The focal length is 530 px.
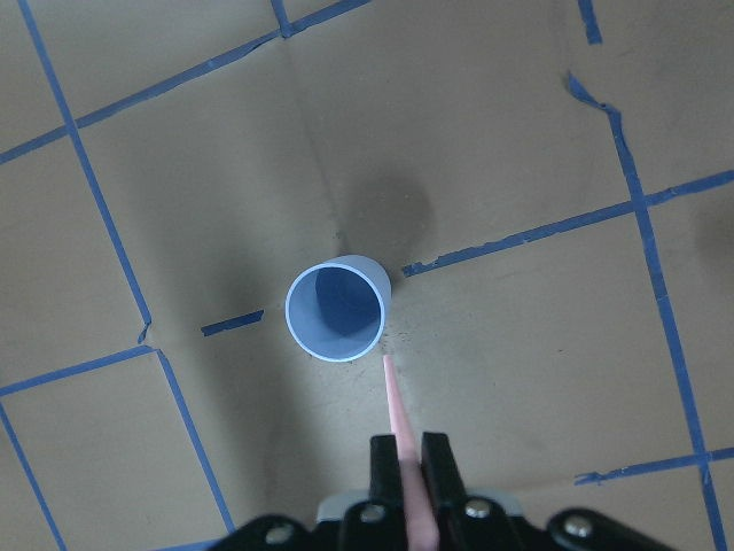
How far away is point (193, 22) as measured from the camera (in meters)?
0.49

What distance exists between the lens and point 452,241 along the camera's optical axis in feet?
1.59

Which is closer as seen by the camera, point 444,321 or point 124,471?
point 444,321

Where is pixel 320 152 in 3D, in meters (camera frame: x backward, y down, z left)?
(-0.492, -0.111, 0.049)

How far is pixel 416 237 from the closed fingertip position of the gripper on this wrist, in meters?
0.34

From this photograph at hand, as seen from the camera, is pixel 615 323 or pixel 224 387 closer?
pixel 615 323

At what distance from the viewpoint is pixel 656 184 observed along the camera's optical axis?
1.447 ft

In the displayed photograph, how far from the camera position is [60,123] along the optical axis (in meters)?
0.54

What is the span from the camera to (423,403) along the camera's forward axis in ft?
1.72

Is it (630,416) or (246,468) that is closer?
(630,416)

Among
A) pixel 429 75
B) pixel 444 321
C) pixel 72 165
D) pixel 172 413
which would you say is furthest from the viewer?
pixel 172 413

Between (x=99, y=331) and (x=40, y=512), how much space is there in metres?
0.27

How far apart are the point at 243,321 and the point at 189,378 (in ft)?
0.31

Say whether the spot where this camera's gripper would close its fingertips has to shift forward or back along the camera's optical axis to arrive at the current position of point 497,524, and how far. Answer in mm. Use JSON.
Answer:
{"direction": "back", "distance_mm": 51}

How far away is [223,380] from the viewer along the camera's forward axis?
0.56 meters

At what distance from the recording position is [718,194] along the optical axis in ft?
1.42

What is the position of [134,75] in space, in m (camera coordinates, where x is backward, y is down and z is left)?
(-0.512, -0.190, 0.231)

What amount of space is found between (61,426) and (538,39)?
0.65 m

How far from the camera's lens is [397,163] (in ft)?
1.57

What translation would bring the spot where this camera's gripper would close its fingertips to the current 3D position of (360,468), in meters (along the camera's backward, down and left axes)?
(-0.392, 0.145, 0.024)

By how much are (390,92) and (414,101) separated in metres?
0.02

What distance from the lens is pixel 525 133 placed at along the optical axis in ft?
1.49

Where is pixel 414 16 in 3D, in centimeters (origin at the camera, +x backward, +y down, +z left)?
(-45.2, -21.8, -3.5)

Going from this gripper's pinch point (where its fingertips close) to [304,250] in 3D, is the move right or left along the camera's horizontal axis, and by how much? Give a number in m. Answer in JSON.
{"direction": "left", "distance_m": 0.078}

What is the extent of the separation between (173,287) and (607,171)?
1.413ft

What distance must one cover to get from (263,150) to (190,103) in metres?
0.08

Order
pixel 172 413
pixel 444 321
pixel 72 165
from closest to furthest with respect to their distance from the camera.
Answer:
1. pixel 444 321
2. pixel 72 165
3. pixel 172 413
